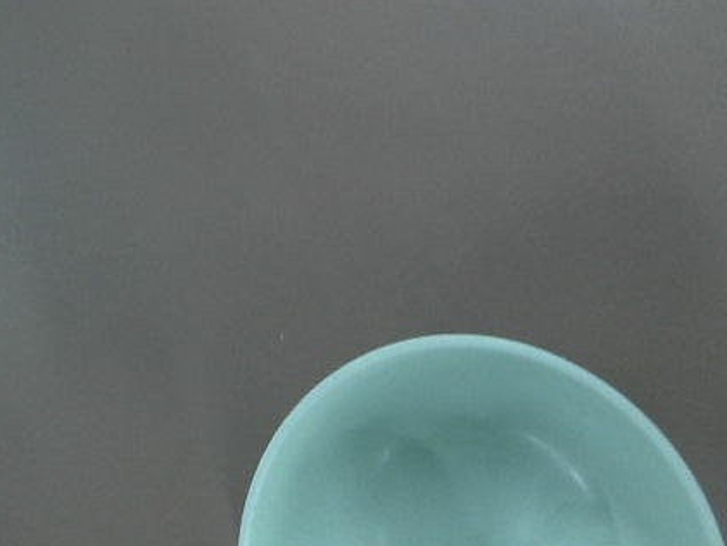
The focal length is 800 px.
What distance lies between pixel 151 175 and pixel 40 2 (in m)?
0.105

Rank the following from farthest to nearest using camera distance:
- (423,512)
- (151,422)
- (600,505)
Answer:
1. (151,422)
2. (423,512)
3. (600,505)

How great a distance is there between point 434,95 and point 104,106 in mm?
146

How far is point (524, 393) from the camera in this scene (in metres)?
0.237

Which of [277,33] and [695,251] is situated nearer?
[695,251]

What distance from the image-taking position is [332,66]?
0.308 m

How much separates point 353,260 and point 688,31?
5.52 inches

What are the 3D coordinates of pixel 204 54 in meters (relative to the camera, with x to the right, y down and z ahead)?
(-0.066, -0.091, 0.326)

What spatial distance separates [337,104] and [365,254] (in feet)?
0.197

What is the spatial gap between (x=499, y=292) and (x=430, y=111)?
7.2 centimetres

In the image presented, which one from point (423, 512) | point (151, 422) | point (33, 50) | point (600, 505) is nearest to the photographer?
point (600, 505)

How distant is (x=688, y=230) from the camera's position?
0.868 feet

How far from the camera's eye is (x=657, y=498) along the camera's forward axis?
0.722 ft

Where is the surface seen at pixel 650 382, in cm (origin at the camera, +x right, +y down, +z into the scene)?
(9.3, 3.5, 26.4)

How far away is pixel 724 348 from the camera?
25.9cm

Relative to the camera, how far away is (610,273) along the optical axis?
10.66 inches

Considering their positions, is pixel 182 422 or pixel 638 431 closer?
pixel 638 431

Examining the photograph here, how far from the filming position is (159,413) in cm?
31.9

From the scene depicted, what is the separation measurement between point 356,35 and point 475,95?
54mm

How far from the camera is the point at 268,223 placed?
0.311 m

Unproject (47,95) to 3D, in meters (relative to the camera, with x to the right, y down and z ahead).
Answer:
(-0.141, -0.079, 0.350)

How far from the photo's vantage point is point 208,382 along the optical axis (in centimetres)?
31.3

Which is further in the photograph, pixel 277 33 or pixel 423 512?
pixel 277 33
